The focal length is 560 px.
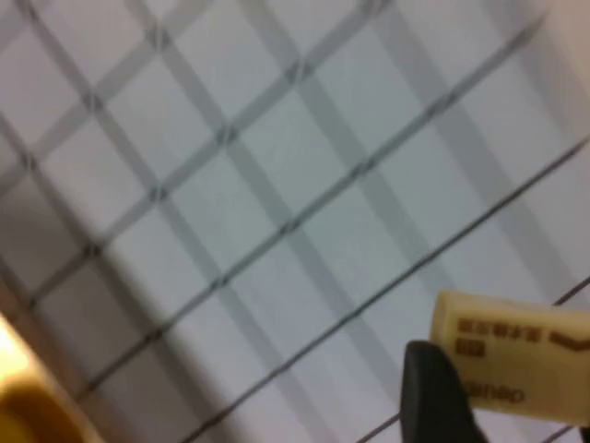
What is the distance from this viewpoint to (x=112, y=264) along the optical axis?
301mm

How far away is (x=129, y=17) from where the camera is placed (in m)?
0.29

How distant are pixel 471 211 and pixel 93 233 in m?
0.20

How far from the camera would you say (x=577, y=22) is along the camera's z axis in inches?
10.53

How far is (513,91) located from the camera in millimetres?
268

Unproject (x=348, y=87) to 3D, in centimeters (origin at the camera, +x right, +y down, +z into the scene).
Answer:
(2.7, -7.3, 28.0)

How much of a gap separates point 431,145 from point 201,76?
0.12 meters

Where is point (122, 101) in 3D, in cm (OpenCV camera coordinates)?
(-9.0, -7.0, 29.6)

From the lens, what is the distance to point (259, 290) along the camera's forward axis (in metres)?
0.29

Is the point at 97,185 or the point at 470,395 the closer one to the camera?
the point at 470,395

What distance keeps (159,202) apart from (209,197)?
27mm

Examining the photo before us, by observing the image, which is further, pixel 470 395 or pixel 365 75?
pixel 365 75

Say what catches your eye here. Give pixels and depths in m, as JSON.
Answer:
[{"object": "tan eraser", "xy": [516, 365], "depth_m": 0.116}]

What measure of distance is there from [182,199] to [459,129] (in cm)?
14.4

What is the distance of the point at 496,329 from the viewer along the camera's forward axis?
11.7 cm

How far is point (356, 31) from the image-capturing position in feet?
0.91

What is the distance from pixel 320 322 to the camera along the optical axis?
0.955ft

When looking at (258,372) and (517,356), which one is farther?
(258,372)
